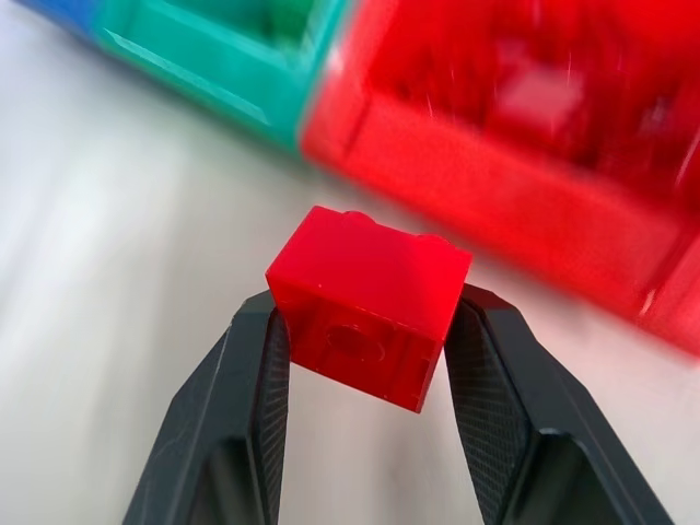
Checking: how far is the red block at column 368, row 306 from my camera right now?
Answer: roughly 0.076m
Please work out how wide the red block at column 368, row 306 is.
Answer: roughly 0.034m
